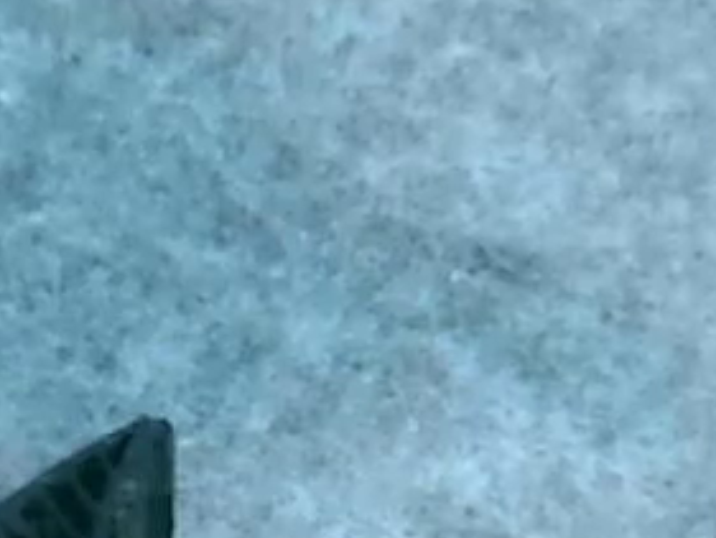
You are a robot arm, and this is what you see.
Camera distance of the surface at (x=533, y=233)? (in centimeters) Close to 12.2 centimeters.
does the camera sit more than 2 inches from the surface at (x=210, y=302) Yes
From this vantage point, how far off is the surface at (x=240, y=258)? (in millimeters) Approximately 119 millimeters.
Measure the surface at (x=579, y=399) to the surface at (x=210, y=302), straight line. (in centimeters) The distance is about 4.1 centimeters.
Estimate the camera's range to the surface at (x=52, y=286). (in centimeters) That's 11.7 centimeters.
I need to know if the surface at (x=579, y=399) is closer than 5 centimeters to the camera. No
